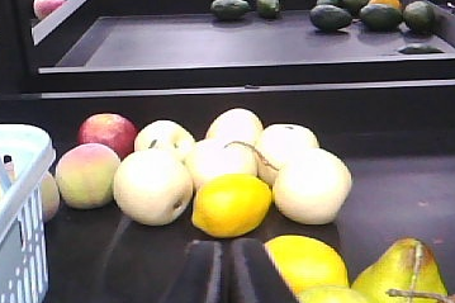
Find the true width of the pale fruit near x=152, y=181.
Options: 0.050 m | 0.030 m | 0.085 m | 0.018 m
0.085 m
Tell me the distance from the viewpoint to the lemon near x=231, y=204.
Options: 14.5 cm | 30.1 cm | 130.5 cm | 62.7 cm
62.7 cm
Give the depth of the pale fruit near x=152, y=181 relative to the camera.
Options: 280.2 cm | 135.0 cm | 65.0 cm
65.0 cm
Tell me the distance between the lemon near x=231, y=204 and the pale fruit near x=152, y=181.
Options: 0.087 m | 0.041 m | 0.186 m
0.087 m
